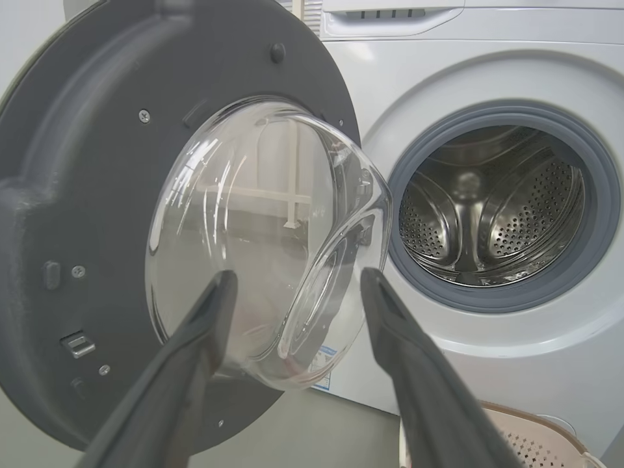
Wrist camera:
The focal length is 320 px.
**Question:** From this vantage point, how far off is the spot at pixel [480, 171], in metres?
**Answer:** 0.779 m.

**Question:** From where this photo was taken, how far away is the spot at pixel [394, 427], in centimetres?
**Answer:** 63.8 cm.

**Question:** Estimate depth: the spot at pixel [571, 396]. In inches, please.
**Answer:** 20.1 in.

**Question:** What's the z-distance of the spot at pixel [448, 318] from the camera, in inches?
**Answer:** 22.9 in.

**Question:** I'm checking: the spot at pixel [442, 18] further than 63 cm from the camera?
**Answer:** No.

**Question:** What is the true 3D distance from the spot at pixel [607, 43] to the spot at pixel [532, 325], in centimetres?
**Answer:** 41.0 cm.

